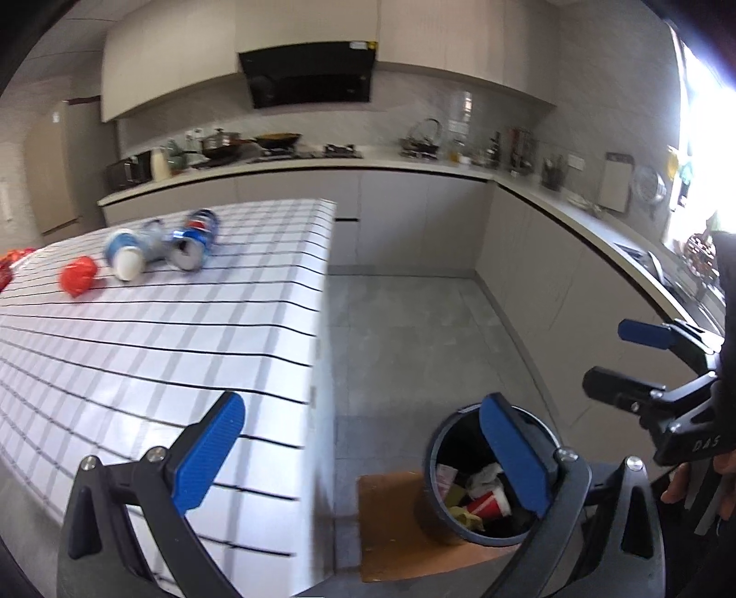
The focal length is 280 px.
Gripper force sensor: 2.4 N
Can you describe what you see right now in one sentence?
I see a kitchen with pale cabinets, a table with a checked white cloth holding a few crumpled or empty items, and an open dark bin with trash in it on the floor.
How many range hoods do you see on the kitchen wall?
There is one range hood.
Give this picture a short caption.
Clearing litter in a kitchen
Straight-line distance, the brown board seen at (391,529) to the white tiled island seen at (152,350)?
about 50.7 centimeters
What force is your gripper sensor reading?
My gripper force sensor reads 2.4 N.
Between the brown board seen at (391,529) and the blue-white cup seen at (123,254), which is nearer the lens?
the blue-white cup
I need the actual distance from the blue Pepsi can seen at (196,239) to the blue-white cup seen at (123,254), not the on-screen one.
about 13.4 centimeters
